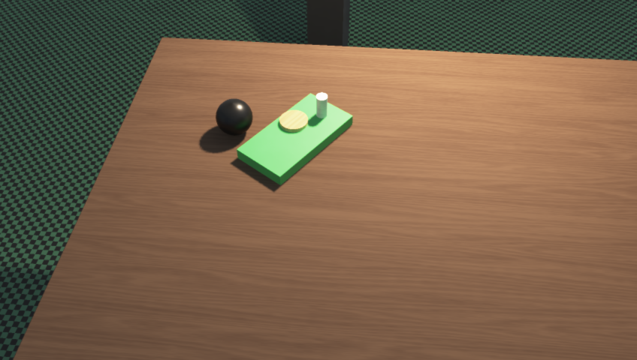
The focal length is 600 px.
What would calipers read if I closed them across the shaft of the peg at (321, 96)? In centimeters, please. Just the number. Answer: 2.1
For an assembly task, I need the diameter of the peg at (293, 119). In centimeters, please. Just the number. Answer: 5.1
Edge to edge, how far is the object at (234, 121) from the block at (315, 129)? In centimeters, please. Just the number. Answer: 2.1
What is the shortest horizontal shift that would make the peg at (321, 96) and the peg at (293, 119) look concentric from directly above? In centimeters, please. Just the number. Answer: 5.6
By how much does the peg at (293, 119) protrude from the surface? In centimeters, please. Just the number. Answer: 0.8
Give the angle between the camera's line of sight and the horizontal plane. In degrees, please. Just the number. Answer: 47
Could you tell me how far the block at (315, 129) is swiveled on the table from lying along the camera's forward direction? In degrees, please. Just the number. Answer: 40
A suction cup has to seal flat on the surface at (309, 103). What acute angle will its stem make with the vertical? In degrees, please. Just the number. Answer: 0
